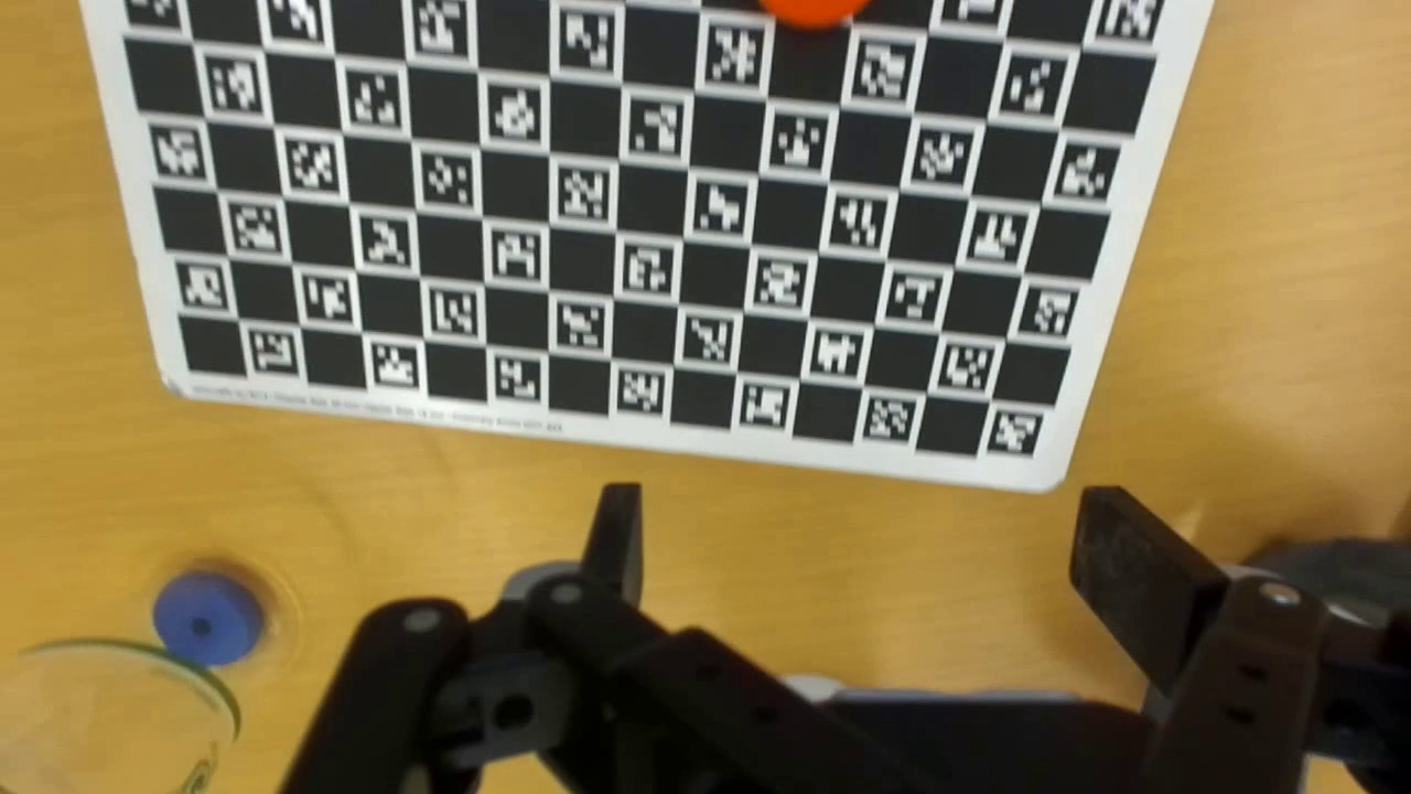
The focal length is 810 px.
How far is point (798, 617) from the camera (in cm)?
29.6
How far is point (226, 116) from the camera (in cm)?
23.2
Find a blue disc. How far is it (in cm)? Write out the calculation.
Location: (207, 617)
Edges: (158, 593), (258, 643)
Size in the image = √((258 - 158)² + (643 - 593)²) = 112 px
True size ≈ 3.9 cm
Depth = focal length · true size / size in the image = 810 · 3.9 / 112 = 28.2 cm
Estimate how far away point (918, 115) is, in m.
0.220
